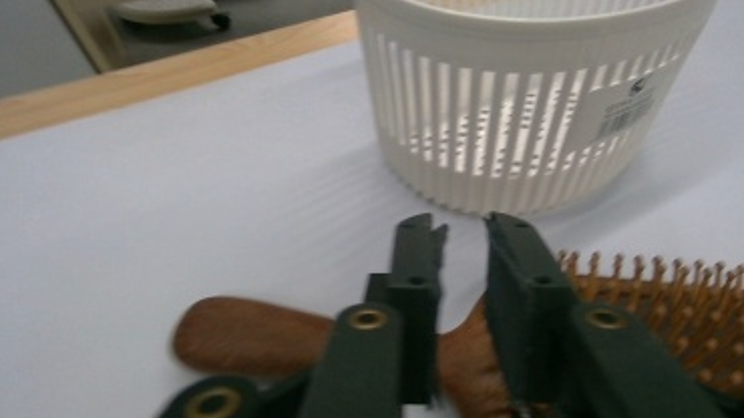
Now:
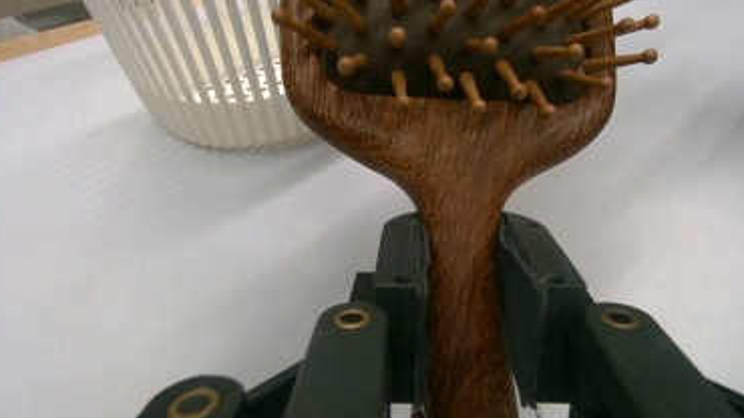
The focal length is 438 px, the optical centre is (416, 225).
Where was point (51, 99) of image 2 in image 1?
[283, 122]
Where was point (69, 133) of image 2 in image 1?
[304, 165]
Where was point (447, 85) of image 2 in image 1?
out of view
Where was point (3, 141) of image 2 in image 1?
[248, 166]
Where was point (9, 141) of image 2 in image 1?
[253, 167]
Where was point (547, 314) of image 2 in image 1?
on the gripper
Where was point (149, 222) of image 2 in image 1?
hidden
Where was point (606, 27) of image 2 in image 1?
out of view
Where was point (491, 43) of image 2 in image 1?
out of view
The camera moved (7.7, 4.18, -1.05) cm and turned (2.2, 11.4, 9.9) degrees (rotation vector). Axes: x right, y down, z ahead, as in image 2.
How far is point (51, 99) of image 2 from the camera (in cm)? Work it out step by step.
Match in image 1: (283, 122)
Lens distortion: small
Without the rotation = (283, 122) rotated by (-2.2, -11.4, -9.9) degrees = (166, 165)
Disparity in x = 166 − 51 = 115 px
Pixels from centre = 166 − 416 = -250 px
Depth = (focal length × move right − pixels from centre × move ahead) ÷ disparity = (438 × 7.7 − (-250) × (-1.05)) ÷ 115 = (3372.6 − 262.5) ÷ 115 = 3110.1 ÷ 115 = 27.0 cm
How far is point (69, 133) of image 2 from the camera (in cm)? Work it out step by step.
Match in image 1: (304, 165)
Lens distortion: small
Without the rotation = (304, 165) rotated by (-2.2, -11.4, -9.9) degrees = (198, 208)
Disparity in x = 198 − 69 = 129 px
Pixels from centre = 198 − 416 = -218 px
Depth = (focal length × move right − pixels from centre × move ahead) ÷ disparity = (438 × 7.7 − (-218) × (-1.05)) ÷ 129 = (3372.6 − 228.9) ÷ 129 = 3143.7 ÷ 129 = 24.4 cm
